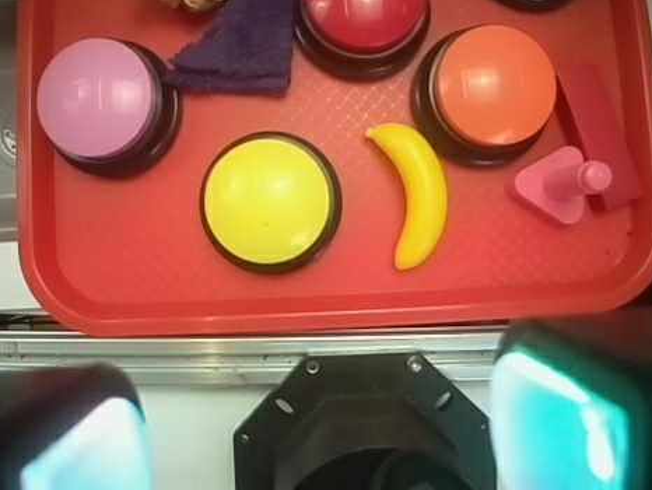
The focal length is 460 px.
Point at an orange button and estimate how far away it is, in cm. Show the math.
Location: (494, 88)
Opposite edges: (428, 90), (556, 90)
Size in pixels = 556 - 428 = 128 px
Actual size ≈ 7.5 cm
Distance = focal length · actual size / size in pixels = 460 · 7.5 / 128 = 27.0 cm
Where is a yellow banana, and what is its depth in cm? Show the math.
Location: (417, 195)
Opposite edges: (398, 123), (428, 256)
Size in pixels = √((428 - 398)² + (256 - 123)²) = 136 px
Actual size ≈ 8.2 cm
Distance = focal length · actual size / size in pixels = 460 · 8.2 / 136 = 27.7 cm
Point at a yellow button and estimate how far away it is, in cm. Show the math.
Location: (270, 200)
Opposite edges: (200, 202), (340, 202)
Size in pixels = 340 - 200 = 140 px
Actual size ≈ 8.0 cm
Distance = focal length · actual size / size in pixels = 460 · 8.0 / 140 = 26.3 cm
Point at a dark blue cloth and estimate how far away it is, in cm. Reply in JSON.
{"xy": [246, 18], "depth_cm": 27.8}
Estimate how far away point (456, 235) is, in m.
0.291
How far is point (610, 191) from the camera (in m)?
0.285
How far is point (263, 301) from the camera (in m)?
0.288
